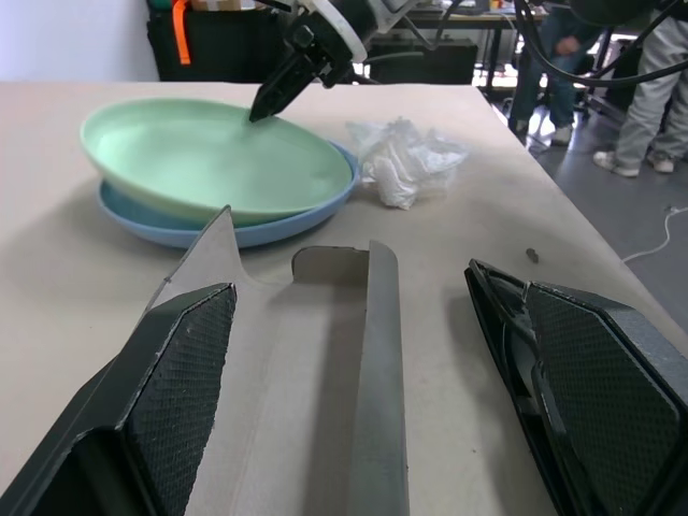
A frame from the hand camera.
[request] Width of the white tissue please. (Unit: centimeters) A rough figure will do. Number only.
[reply] 9
[request] Tell me how far into the scene the white tissue sits, measured from the camera. (Unit: centimeters) A rough figure will do. Number only.
[reply] 31
[request] Estimate the camera's range to the mint green plate at (x=185, y=156). (Unit: centimeters) A rough figure will do. Number only.
[reply] 31
